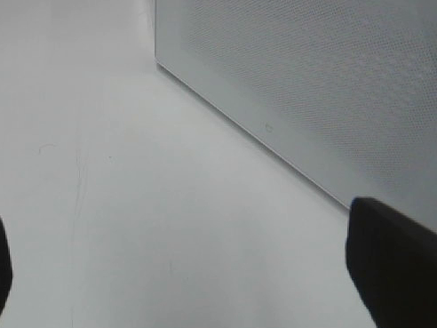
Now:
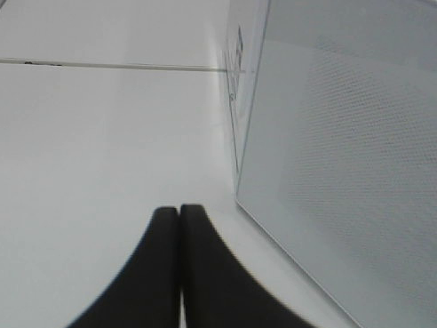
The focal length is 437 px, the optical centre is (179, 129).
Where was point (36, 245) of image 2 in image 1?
[2, 104]
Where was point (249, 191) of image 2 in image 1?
[164, 51]
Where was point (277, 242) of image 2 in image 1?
[187, 86]
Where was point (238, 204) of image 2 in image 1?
[158, 64]
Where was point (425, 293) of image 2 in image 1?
[269, 85]
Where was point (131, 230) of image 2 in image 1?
[77, 89]
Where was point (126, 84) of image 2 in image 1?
out of view
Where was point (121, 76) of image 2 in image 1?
out of view
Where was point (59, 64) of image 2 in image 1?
out of view
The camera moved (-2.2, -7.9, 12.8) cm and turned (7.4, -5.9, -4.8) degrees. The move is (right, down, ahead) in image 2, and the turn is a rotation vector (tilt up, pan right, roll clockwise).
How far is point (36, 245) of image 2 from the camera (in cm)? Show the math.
Same point in image 1: (2, 104)
Lens distortion: small
Corrected for the turn = (2, 104) rotated by (-7.4, 5.9, 4.8) degrees = (53, 148)
Shift in y = 148 − 245 = -97 px
Pixels from centre = 148 − 129 = 19 px
Depth = (focal length × move down − pixels from centre × move ahead) / shift = (437 × (-7.9) − 19 × 12.8) / (-97) = (-3452.3 − 243.2) / (-97) = -3695.5 / (-97) = 38.1 cm
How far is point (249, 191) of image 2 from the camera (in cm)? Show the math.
Same point in image 1: (164, 51)
Lens distortion: small
Corrected for the turn = (164, 51) rotated by (-7.4, 5.9, 4.8) degrees = (213, 109)
Shift in y = 109 − 191 = -82 px
Pixels from centre = 109 − 129 = -20 px
Depth = (focal length × move down − pixels from centre × move ahead) / shift = (437 × (-7.9) − (-20) × 12.8) / (-82) = (-3452.3 − (-256)) / (-82) = -3196.3 / (-82) = 39.0 cm
